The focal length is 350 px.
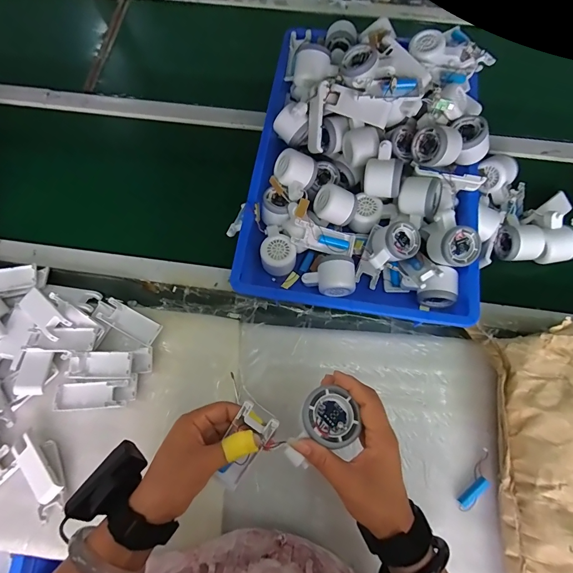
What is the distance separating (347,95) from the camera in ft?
1.779

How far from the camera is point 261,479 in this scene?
493 mm

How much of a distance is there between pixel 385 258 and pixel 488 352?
0.200 m

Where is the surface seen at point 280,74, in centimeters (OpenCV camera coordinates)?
(-1.2, -39.9, 64.8)

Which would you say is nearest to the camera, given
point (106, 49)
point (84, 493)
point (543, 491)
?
point (84, 493)

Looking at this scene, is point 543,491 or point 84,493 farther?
point 543,491

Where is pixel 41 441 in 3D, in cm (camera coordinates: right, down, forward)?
(-36.0, 22.7, 50.8)

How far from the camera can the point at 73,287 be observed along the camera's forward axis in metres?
0.584

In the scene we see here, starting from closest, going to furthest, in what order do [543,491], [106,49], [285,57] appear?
[543,491]
[285,57]
[106,49]

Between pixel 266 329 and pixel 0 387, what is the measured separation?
39.6cm

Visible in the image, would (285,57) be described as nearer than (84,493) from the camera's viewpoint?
No

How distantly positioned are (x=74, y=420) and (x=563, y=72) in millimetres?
1068

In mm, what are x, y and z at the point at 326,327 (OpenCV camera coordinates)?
(65, 67, 563)

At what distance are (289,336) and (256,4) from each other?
781 millimetres

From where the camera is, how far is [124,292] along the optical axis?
0.584 m

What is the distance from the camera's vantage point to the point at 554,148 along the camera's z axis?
650mm

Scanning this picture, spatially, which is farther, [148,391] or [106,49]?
[106,49]

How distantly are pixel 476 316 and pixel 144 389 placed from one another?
49.9cm

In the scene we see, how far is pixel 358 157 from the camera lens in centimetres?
55.2

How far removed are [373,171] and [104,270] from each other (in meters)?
0.476

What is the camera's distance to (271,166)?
586mm

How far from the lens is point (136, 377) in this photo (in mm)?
527

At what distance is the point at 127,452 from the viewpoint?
33.3 cm
